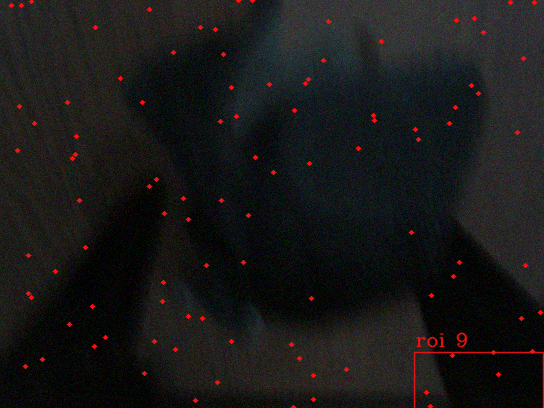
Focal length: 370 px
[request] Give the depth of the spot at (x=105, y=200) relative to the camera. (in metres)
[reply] About 0.173 m
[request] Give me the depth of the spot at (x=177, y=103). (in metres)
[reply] About 0.128 m
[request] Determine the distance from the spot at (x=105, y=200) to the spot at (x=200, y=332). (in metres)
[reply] About 0.100 m
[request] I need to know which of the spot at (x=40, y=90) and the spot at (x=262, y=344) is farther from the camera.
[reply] The spot at (x=262, y=344)
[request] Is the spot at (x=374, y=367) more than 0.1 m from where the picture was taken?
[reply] Yes
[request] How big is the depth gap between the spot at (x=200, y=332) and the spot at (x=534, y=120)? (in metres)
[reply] About 0.051 m
